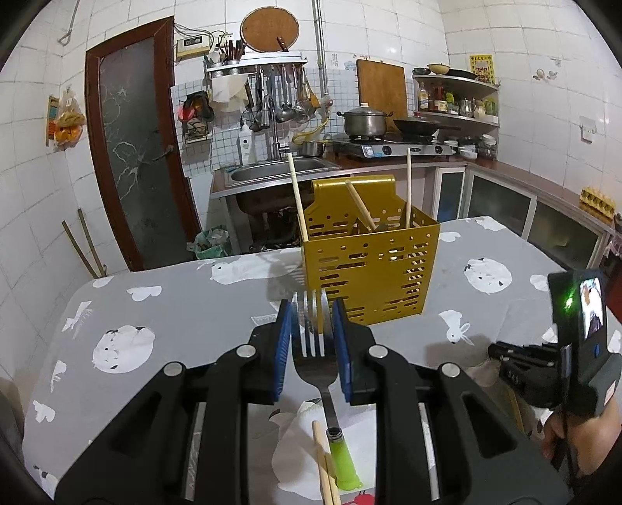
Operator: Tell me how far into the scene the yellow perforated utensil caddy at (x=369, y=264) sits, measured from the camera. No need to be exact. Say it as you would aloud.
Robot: twenty-four centimetres
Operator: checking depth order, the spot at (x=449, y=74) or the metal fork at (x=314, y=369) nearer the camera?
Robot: the metal fork at (x=314, y=369)
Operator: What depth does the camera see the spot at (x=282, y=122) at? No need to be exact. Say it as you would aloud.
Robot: one hundred twenty-nine centimetres
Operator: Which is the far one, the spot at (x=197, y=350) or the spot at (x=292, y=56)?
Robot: the spot at (x=292, y=56)
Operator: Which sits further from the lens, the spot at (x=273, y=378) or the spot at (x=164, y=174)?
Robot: the spot at (x=164, y=174)
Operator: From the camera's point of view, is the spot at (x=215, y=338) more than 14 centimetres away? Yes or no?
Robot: yes
